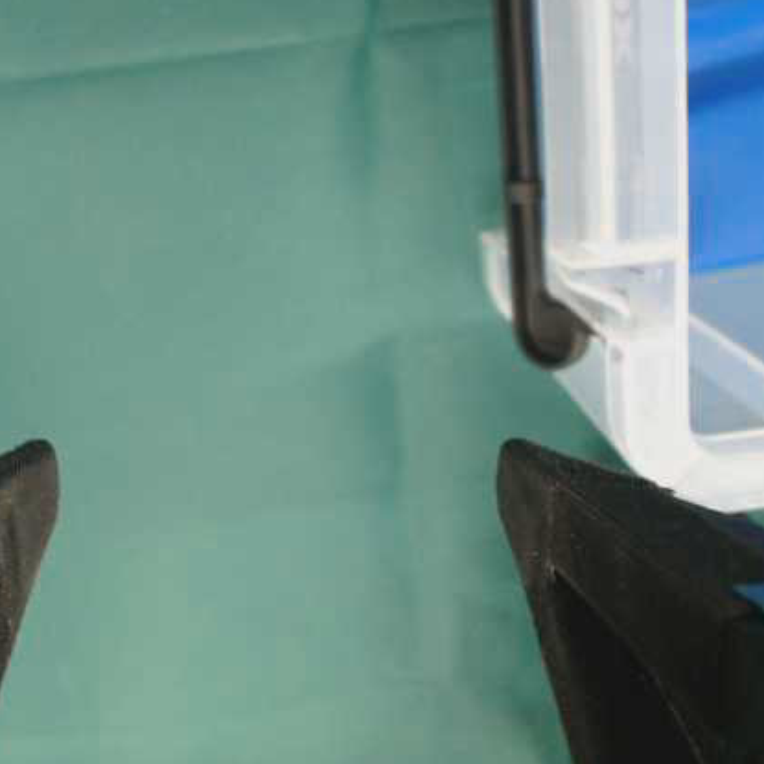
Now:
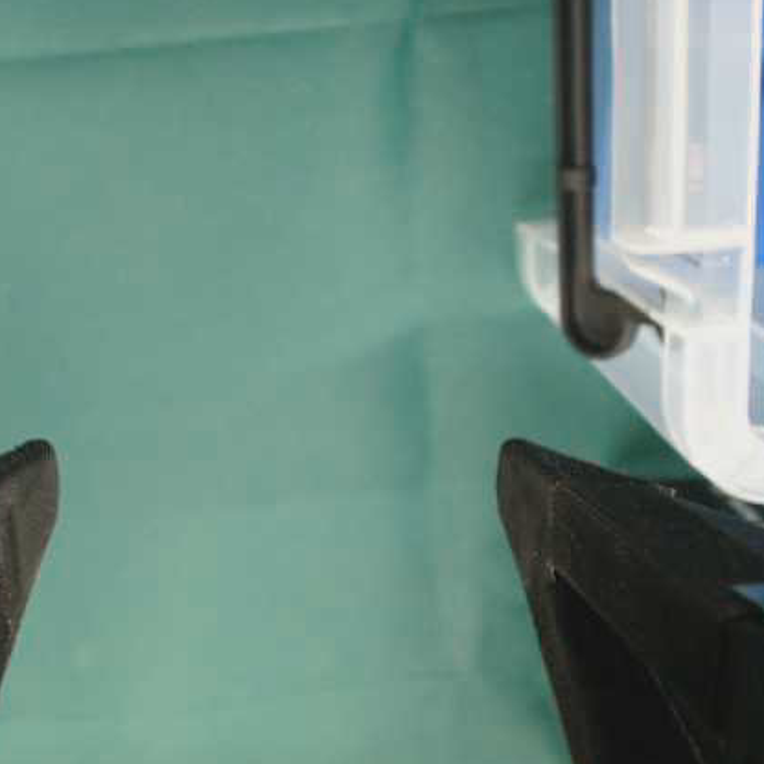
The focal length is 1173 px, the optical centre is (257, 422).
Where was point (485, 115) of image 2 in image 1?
[445, 126]
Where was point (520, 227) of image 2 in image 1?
[483, 237]
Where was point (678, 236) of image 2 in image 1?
[612, 250]
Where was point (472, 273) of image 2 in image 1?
[437, 283]
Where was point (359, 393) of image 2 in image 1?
[330, 404]
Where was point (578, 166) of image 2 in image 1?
[525, 180]
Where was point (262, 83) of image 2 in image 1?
[222, 101]
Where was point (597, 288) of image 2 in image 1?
[548, 299]
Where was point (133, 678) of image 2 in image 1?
[115, 692]
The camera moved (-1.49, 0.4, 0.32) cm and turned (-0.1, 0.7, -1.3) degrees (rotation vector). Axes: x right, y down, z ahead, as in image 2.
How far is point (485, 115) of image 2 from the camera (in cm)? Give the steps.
In image 1: (445, 126)
Lens distortion: small
Without the rotation = (445, 126) rotated by (0.1, -0.7, 1.3) degrees = (437, 129)
Parallax in x = 437 - 485 = -48 px
Pixels from centre = 437 - 257 = 180 px
Depth = (focal length · move right - pixels from centre · move ahead) / parallax = (1173 · (-1.49) - 180 · 0.32) / (-48) = (-1747.77 - 57.6) / (-48) = -1805.37 / (-48) = 37.6 cm
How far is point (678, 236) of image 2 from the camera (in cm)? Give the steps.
In image 1: (612, 250)
Lens distortion: small
Without the rotation = (612, 250) rotated by (0.1, -0.7, 1.3) degrees = (600, 256)
Parallax in x = 600 - 678 = -78 px
Pixels from centre = 600 - 257 = 343 px
Depth = (focal length · move right - pixels from centre · move ahead) / parallax = (1173 · (-1.49) - 343 · 0.32) / (-78) = (-1747.77 - 109.76) / (-78) = -1857.53 / (-78) = 23.8 cm
